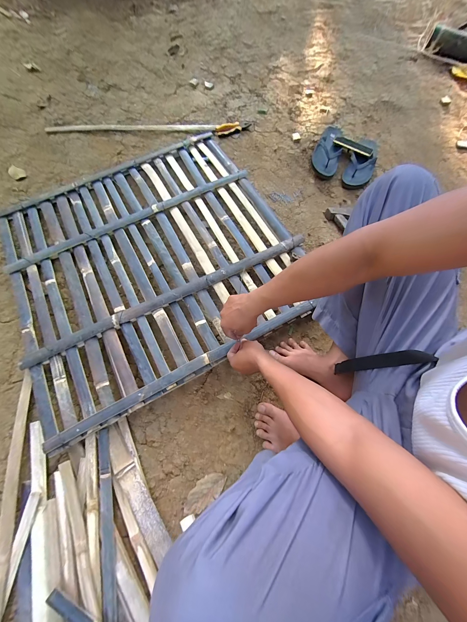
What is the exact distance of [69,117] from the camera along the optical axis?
3.918ft

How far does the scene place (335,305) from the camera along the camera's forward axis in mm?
529

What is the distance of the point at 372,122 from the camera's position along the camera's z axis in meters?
1.104

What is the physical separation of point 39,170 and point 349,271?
4.345 feet

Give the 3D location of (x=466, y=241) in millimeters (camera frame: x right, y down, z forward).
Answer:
(239, -70, 233)

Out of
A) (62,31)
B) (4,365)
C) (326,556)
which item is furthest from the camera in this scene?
(62,31)

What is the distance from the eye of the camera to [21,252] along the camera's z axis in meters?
0.847

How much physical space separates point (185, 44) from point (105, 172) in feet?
3.943

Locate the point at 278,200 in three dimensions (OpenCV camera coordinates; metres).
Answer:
(0.178, -0.427, 0.923)

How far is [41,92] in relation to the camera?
1293 mm

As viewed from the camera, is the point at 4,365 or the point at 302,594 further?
the point at 4,365

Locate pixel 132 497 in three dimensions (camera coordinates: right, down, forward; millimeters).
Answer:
(-241, 451, 544)

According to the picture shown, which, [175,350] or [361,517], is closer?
[361,517]

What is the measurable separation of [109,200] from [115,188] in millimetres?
62

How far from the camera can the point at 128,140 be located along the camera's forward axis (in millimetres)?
1112

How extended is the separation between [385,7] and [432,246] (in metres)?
2.341

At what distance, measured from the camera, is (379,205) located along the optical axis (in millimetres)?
405

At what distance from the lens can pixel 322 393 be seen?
35.0 cm

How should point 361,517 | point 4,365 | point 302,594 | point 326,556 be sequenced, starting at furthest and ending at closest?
point 4,365 → point 361,517 → point 326,556 → point 302,594

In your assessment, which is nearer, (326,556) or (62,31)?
(326,556)

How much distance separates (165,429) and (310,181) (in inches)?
41.35

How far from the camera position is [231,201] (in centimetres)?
87.2

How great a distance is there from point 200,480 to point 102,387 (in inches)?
13.74
